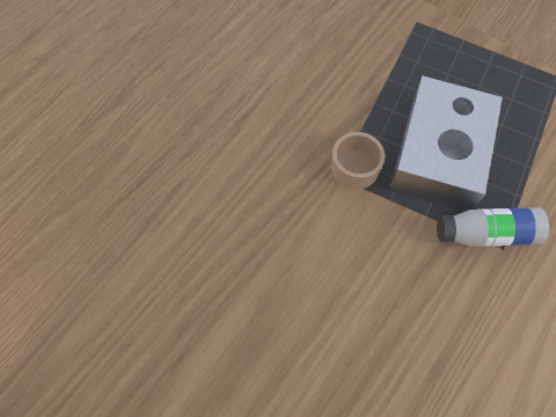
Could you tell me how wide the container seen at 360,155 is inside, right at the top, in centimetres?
5.2cm
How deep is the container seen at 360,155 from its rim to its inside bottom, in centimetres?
2.8cm
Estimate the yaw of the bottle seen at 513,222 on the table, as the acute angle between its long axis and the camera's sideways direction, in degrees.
2 deg
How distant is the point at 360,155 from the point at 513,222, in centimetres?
19.5cm
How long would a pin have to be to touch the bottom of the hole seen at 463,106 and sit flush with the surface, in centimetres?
2.4cm
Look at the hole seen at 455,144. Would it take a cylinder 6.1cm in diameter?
Nope
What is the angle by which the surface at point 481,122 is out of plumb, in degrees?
90 deg
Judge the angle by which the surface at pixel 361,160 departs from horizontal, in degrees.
0 deg
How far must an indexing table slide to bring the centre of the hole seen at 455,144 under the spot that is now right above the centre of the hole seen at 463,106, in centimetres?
5.6cm
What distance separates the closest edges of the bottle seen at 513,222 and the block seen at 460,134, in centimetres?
0.6cm
